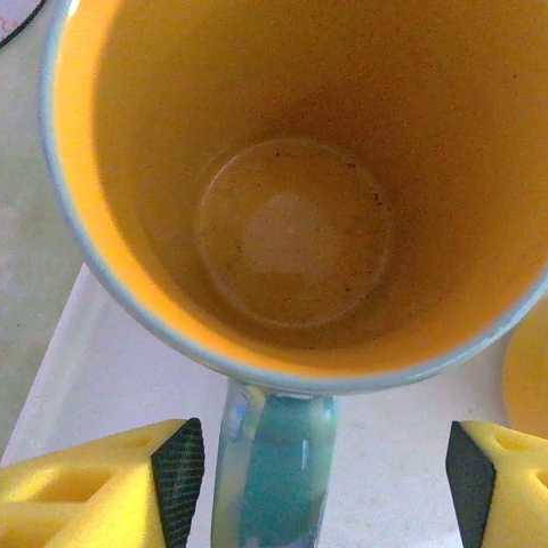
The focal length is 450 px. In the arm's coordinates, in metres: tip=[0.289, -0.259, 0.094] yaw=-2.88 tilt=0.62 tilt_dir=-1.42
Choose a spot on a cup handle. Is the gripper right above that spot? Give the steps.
Cup handle: pixel (276, 434)
Where the gripper would land: (323, 413)
Gap right in the picture ≈ -0.010 m
Gap up in the picture ≈ 0.002 m
Picture right, in the arm's axes = (cos(yaw), sin(yaw)) = (cos(-2.88), sin(-2.88)) = (-0.966, -0.259)
Picture up, in the arm's axes = (-sin(yaw), cos(yaw)) = (0.259, -0.966)
Move = gap right × picture right + gap up × picture up = -0.010 × (-0.966, -0.259) + 0.002 × (0.259, -0.966) = (0.010, 0.001) m
Goal = tip + move = (0.289, -0.259) + (0.010, 0.001) = (0.299, -0.258) m
Distance to move = √(0.010² + 0.001²) = 0.010 m
Lined up (within 0.02 m)? 0.010 < 0.02, so yes
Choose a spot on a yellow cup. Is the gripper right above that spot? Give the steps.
Yellow cup: pixel (327, 193)
Where the gripper would land: (323, 413)
Gap right in the picture ≈ 0.006 m
Gap up in the picture ≈ 0.070 m
Picture right, in the arm's axes = (cos(yaw), sin(yaw)) = (cos(-2.88), sin(-2.88)) = (-0.966, -0.259)
Picture up, in the arm's axes = (-sin(yaw), cos(yaw)) = (0.259, -0.966)
Move = gap right × picture right + gap up × picture up = 0.006 × (-0.966, -0.259) + 0.070 × (0.259, -0.966) = (0.012, -0.069) m
Goal = tip + move = (0.289, -0.259) + (0.012, -0.069) = (0.301, -0.328) m
Distance to move = √(0.012² + (-0.069)²) = 0.070 m
Lined up (within 0.02 m)? 0.070 ≥ 0.02, so no
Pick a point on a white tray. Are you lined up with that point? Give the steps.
White tray: pixel (109, 379)
Where the gripper would land: (323, 413)
Gap right in the picture ≈ -0.074 m
Gap up in the picture ≈ -0.002 m
Picture right, in the arm's axes = (cos(yaw), sin(yaw)) = (cos(-2.88), sin(-2.88)) = (-0.966, -0.259)
Picture up, in the arm's axes = (-sin(yaw), cos(yaw)) = (0.259, -0.966)
Move = gap right × picture right + gap up × picture up = -0.074 × (-0.966, -0.259) + (-0.002) × (0.259, -0.966) = (0.071, 0.021) m
Goal = tip + move = (0.289, -0.259) + (0.071, 0.021) = (0.360, -0.238) m
Distance to move = √(0.071² + 0.021²) = 0.074 m
Lined up (within 0.02 m)? 0.074 ≥ 0.02, so no
